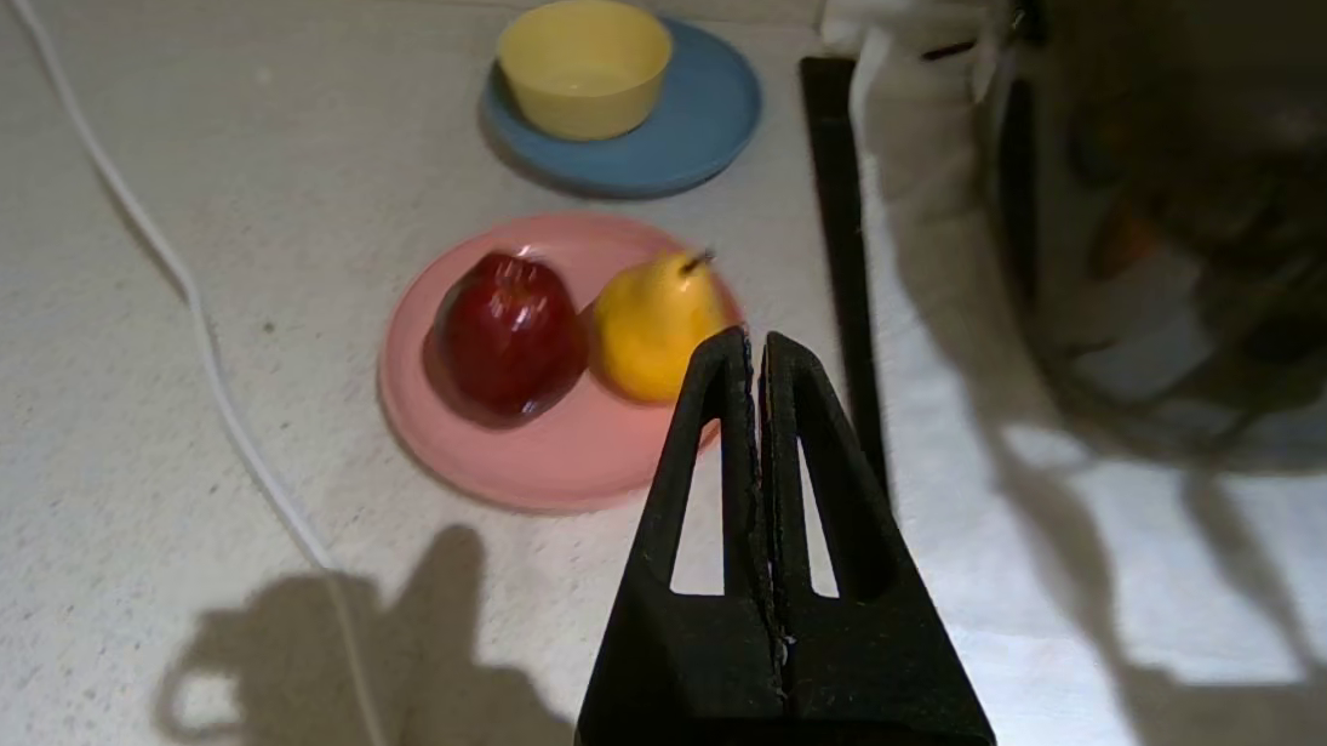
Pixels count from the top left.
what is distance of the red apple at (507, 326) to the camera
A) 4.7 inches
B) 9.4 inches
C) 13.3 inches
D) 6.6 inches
C
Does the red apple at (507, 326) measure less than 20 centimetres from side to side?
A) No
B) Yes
B
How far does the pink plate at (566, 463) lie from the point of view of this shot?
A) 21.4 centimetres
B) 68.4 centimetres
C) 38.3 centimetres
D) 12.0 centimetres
C
